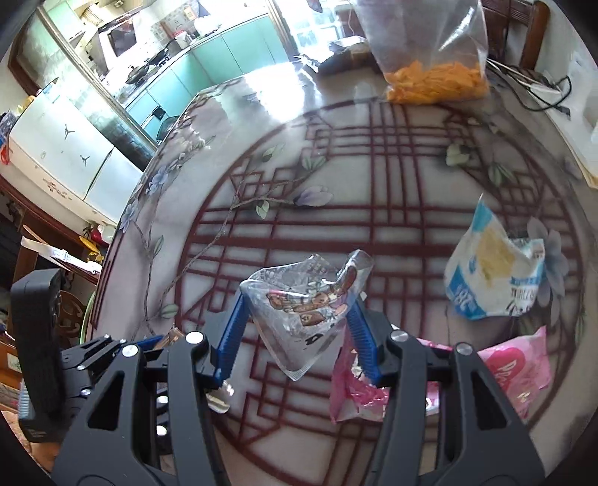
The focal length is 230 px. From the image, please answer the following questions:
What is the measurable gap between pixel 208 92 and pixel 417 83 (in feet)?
1.57

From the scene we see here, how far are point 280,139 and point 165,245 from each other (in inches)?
7.77

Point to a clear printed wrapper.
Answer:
[306,310]

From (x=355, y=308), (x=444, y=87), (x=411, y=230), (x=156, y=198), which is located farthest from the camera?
(x=156, y=198)

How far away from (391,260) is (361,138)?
0.14 m

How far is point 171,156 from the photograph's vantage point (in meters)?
0.36

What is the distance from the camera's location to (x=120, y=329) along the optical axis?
0.734ft

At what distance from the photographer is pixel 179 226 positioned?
10.28 inches

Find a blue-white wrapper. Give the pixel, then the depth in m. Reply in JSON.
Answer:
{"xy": [490, 268], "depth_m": 0.116}

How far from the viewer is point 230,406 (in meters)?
0.15

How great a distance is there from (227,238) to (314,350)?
0.498 ft

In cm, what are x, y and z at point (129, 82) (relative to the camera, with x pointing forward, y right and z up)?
(143.5, -168.6, 152.3)

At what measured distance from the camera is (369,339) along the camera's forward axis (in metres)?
0.08

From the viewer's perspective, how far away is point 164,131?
1.59 meters

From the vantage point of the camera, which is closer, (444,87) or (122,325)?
(444,87)

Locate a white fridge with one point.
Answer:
(63, 149)

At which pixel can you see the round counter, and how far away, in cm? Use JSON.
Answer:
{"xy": [374, 157], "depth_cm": 21.2}

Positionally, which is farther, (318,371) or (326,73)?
(326,73)

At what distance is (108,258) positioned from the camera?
30.4 cm

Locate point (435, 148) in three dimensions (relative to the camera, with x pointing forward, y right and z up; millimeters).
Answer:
(192, 141, 87)

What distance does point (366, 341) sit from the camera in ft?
0.26
